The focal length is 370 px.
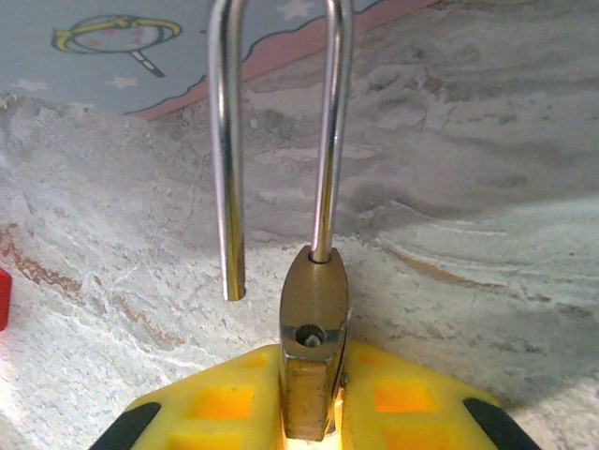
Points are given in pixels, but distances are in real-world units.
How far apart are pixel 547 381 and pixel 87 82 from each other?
0.122 m

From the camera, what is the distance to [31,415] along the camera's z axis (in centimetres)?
16.7

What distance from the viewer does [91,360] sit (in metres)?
0.143

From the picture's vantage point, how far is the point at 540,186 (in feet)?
0.236

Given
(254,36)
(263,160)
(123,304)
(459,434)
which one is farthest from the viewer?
(123,304)

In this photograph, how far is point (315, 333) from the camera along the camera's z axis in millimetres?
70

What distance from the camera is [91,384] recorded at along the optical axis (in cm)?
14.4

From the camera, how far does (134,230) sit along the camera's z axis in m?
0.126

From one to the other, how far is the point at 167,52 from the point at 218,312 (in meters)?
0.072

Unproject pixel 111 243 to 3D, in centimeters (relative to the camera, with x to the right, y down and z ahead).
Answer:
(-6.7, 0.7, 13.2)

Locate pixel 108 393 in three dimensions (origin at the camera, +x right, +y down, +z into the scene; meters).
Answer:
(-0.073, 0.065, 0.140)

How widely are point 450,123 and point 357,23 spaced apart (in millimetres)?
31

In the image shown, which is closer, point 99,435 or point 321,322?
point 321,322

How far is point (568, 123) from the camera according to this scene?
6.9cm

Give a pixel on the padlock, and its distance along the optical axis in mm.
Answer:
(314, 309), 70 mm

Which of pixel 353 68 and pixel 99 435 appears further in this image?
pixel 99 435

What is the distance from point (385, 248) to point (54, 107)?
0.446ft

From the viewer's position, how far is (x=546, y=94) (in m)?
0.071
